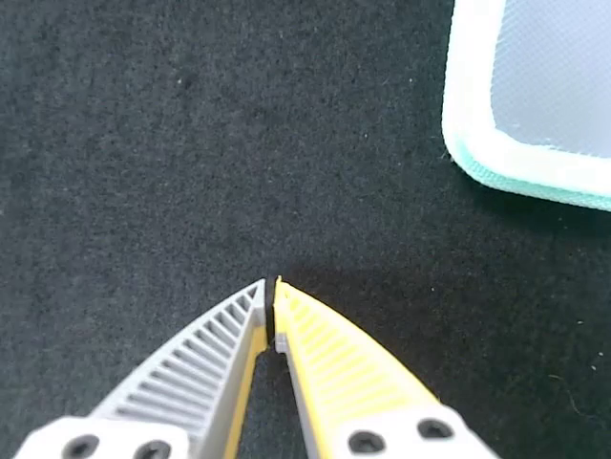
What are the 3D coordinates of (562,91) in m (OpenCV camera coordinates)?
(0.096, -0.048, 0.156)

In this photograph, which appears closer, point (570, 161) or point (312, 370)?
point (312, 370)

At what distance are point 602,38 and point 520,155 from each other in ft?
0.212

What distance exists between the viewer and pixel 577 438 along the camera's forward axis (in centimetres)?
15.1

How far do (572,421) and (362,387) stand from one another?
10.9 centimetres

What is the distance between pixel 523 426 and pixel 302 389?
102mm

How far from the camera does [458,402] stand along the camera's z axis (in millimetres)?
153

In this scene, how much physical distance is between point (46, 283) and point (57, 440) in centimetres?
10.3

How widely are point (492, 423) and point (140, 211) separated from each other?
0.146 m

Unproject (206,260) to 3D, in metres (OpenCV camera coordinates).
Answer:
(-0.033, 0.013, 0.160)

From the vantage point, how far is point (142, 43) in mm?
166

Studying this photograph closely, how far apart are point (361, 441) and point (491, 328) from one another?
0.321 ft

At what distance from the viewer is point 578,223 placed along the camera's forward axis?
157 millimetres

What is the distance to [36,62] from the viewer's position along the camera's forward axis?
0.165 meters

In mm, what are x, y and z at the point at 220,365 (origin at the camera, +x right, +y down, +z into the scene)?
(-17, 32, 98)

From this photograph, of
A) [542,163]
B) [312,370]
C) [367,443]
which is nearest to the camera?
[367,443]

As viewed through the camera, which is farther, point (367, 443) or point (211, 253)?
point (211, 253)

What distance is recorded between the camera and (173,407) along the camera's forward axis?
3.36 inches

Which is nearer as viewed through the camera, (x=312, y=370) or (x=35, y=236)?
(x=312, y=370)

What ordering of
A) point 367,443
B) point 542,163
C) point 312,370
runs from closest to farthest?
point 367,443 < point 312,370 < point 542,163

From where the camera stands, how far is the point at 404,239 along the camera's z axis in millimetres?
158

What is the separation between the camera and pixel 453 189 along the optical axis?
0.160 metres

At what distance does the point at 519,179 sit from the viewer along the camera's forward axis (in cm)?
13.9
